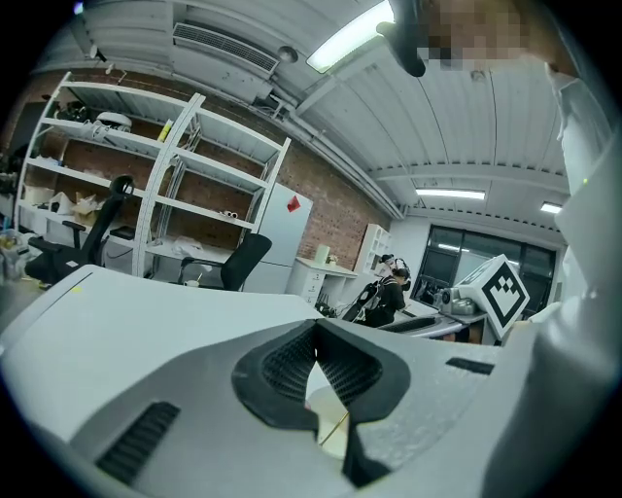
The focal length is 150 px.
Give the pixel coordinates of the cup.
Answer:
(326, 403)

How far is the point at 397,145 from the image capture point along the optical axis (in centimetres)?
190.3

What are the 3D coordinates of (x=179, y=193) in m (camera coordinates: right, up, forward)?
(-1.598, 0.644, 1.343)

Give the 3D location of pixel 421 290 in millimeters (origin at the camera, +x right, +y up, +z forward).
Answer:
(3021, -1216, 3490)

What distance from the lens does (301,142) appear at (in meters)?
2.131

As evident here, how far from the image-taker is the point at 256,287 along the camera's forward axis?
1567 mm

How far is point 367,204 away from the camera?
347.2cm

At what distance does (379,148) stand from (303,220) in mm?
1903

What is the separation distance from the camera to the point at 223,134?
1.227m

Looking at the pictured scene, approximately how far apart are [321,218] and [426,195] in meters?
2.657

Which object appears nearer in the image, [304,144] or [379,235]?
[304,144]

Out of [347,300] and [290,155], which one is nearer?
[290,155]

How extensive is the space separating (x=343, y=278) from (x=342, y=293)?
51.0cm

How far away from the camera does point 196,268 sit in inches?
43.00

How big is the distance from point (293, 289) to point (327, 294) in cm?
79.6

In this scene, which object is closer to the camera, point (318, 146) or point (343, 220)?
point (318, 146)

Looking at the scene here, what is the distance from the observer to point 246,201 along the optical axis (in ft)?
6.106

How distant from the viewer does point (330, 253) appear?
10.000ft
